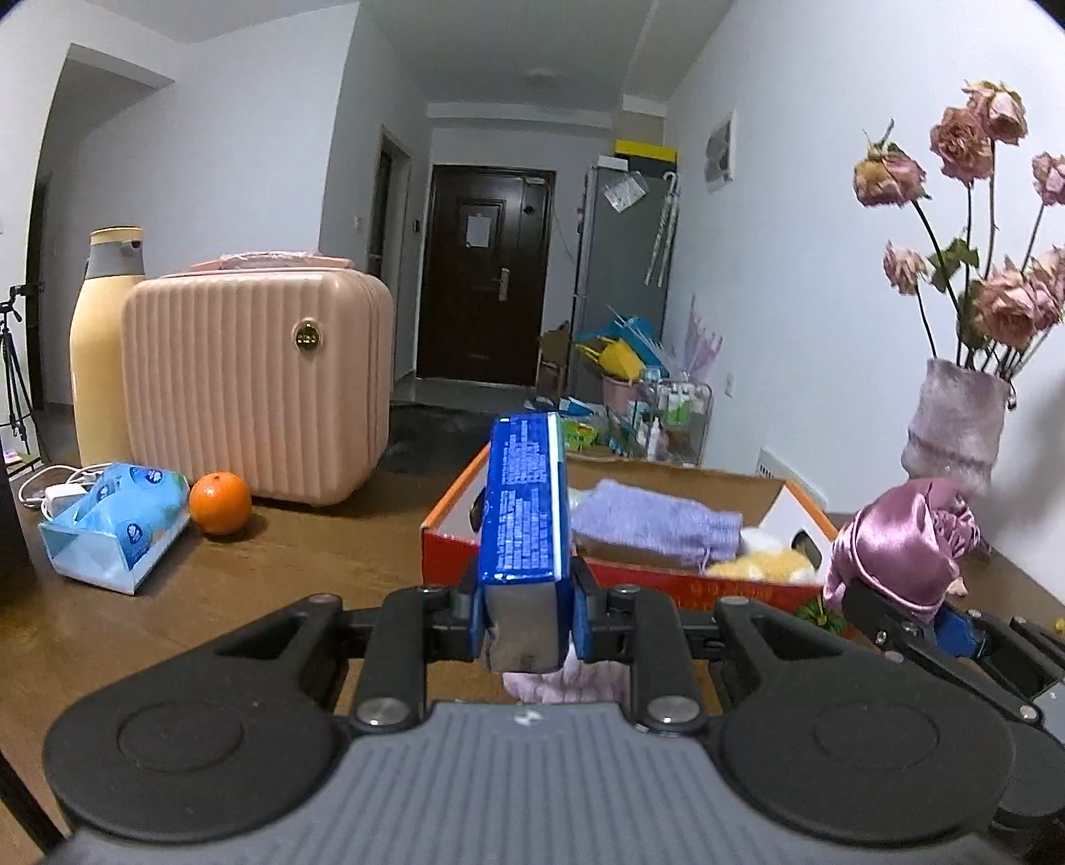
**Which horizontal direction in the camera image points from the tissue pack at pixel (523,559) toward the orange at pixel (219,500): left or right?**
left

**Hauling the tissue pack over to the orange at pixel (219,500), which side of the tissue pack is the trailing side, right or left?**
right

